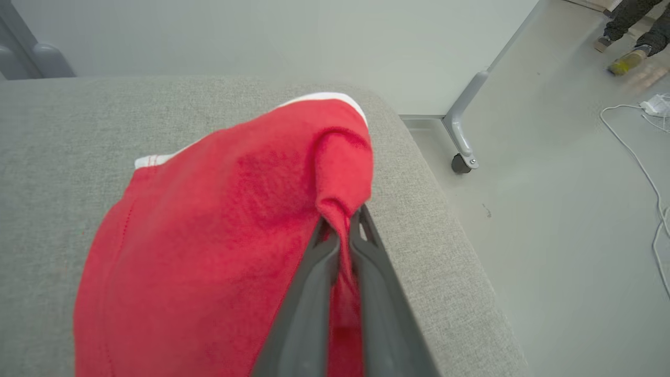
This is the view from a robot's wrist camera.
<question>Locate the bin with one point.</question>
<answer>No bin in view</answer>
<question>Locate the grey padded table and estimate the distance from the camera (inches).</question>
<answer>x=439, y=272, 8.5 inches</answer>
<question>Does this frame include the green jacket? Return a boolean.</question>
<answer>False</answer>
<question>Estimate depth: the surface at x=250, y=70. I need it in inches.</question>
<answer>22.1 inches</answer>
